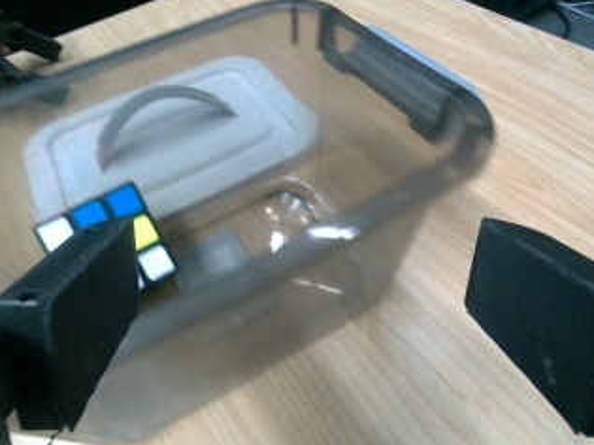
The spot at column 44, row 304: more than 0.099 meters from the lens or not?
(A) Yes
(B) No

B

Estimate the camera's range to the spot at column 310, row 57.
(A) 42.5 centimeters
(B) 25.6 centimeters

B

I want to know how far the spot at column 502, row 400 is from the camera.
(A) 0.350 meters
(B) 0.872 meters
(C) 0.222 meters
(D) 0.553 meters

C

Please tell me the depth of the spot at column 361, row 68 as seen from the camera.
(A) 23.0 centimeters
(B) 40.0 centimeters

A

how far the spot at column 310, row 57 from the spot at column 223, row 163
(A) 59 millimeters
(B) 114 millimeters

B

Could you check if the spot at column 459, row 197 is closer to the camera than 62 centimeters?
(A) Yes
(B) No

A

